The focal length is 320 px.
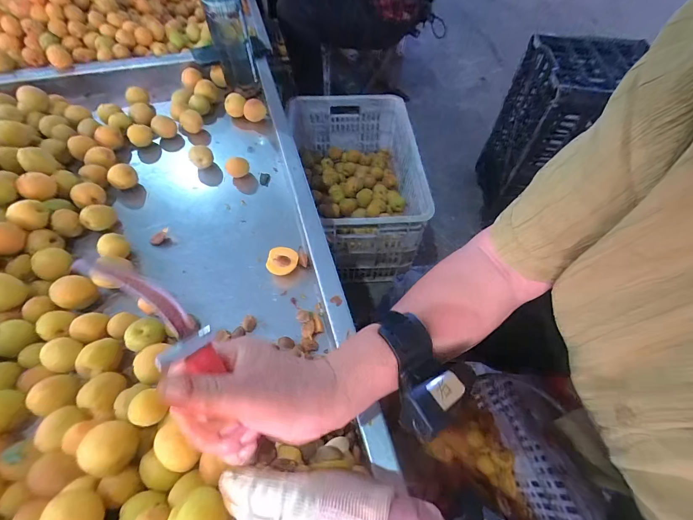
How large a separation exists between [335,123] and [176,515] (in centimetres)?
106.8

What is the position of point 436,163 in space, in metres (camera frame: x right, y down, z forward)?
(0.351, -0.377, 1.255)

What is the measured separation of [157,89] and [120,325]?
648 mm

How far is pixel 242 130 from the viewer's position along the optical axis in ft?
2.309

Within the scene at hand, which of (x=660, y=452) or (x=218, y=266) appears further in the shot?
(x=218, y=266)

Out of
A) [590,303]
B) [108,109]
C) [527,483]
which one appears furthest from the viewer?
[108,109]

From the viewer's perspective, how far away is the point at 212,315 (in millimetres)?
452

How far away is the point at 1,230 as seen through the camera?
1.461 feet

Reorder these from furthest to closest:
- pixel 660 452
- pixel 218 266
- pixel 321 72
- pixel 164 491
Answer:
pixel 321 72
pixel 218 266
pixel 164 491
pixel 660 452

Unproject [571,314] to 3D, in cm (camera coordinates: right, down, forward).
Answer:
(19.1, 4.7, 27.3)

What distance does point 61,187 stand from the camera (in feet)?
1.802

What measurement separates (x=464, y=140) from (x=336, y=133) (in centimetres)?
63.3

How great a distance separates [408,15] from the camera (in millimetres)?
1184

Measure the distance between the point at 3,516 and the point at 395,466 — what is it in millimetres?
375

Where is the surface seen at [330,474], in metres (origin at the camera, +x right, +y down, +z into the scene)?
(-0.011, 0.153, 0.228)

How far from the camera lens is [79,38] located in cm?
80.4

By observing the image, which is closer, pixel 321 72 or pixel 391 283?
pixel 391 283

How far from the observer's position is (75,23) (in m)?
0.789

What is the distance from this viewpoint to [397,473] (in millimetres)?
296

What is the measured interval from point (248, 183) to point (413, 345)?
1.527ft

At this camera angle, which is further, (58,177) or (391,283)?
(391,283)

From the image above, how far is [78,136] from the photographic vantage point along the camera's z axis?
0.613 meters

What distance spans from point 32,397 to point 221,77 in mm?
741
